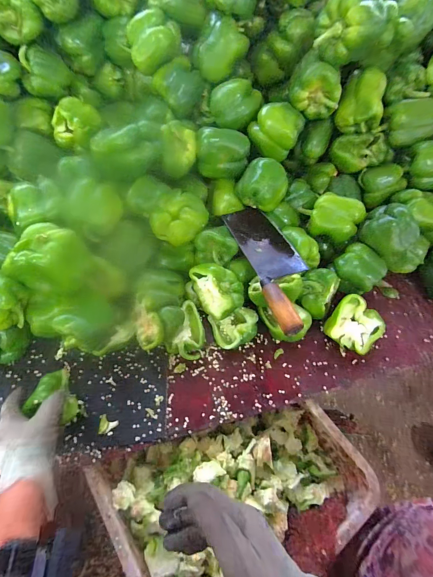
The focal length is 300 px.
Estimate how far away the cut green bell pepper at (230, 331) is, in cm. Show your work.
Opposite edges: (212, 331), (258, 319)
True size: about 8.7 cm
Size in the image = sqrt((258 - 212)^2 + (331 - 319)^2) = 48 px
Distance from the camera = focal length * true size / size in the image = 300 * 8.7 / 48 = 54.4 cm
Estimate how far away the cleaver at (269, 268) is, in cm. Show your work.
Opposite edges: (239, 210), (302, 330)
True size: about 23.3 cm
Size in the image = sqrt((302 - 239)^2 + (330 - 210)^2) = 136 px
Distance from the camera = focal length * true size / size in the image = 300 * 23.3 / 136 = 51.4 cm
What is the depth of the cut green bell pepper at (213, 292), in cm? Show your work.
Opposite edges: (201, 264), (224, 318)
True size: about 10.5 cm
Size in the image = sqrt((224 - 201)^2 + (318 - 264)^2) = 59 px
Distance from the camera = focal length * true size / size in the image = 300 * 10.5 / 59 = 53.4 cm
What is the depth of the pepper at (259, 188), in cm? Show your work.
Opposite edges: (275, 160), (246, 205)
True size: about 10.3 cm
Size in the image = sqrt((275 - 246)^2 + (205 - 160)^2) = 54 px
Distance from the camera = focal length * true size / size in the image = 300 * 10.3 / 54 = 57.2 cm
